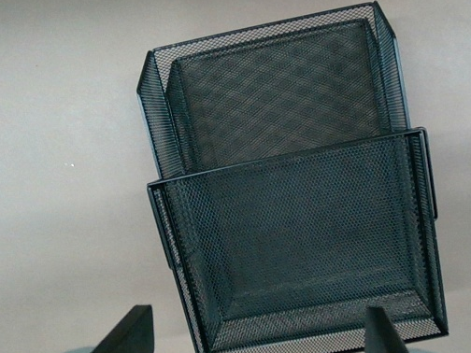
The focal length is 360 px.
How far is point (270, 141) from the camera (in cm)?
46.4
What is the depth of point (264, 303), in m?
0.481
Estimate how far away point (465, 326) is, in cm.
49.9
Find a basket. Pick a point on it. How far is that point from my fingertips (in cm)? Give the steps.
Where the fingertips would meet: pixel (262, 316), depth ≈ 16.4 cm
Basket: pixel (282, 244), depth ≈ 48.5 cm
Ahead = object depth - fingertip depth = 48.5 - 16.4 = 32.1 cm
Right of the fingertips ≈ 0.6 cm
Down from the fingertips ≈ 2.0 cm
Straight-line distance = √(ahead² + right² + down²) = √(32.1² + 0.6² + 2.0²) = 32.2 cm
